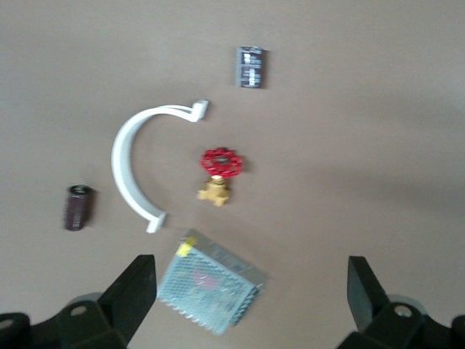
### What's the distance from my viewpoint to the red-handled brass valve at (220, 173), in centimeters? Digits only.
39.3

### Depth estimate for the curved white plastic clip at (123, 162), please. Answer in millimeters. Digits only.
447

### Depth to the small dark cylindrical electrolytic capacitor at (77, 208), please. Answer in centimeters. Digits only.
46.3

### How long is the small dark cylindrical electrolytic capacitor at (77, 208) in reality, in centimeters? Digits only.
6.8

